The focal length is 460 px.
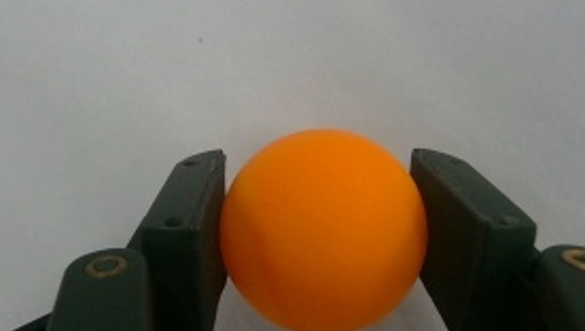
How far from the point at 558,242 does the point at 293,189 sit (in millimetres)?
76

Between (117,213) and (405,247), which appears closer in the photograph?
(405,247)

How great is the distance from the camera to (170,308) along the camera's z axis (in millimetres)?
77

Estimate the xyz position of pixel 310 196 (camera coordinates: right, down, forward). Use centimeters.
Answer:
(0.3, 0.6, 8.6)

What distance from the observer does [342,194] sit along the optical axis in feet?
0.281

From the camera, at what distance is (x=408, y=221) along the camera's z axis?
8.9cm

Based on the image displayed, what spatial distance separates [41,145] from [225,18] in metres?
0.061

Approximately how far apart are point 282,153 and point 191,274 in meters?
0.030

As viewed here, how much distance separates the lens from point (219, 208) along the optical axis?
0.313ft

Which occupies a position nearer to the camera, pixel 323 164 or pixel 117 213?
pixel 323 164

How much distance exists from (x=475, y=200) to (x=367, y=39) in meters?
0.063

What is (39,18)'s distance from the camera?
13.0cm

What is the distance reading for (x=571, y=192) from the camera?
0.391ft

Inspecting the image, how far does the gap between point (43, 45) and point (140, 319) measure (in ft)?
0.327

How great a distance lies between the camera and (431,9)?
128 mm

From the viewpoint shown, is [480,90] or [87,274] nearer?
[87,274]

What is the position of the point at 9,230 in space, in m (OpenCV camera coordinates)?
(-0.075, 0.017, 0.119)

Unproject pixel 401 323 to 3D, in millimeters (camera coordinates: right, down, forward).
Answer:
(28, 40, 114)

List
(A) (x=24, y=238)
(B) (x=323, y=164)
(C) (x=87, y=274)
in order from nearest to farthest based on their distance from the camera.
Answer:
(C) (x=87, y=274)
(B) (x=323, y=164)
(A) (x=24, y=238)

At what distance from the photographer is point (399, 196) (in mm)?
90

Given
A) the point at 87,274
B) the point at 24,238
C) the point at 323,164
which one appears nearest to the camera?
the point at 87,274

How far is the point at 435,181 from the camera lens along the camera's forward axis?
9.1 cm

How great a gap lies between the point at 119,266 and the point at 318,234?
3.4cm
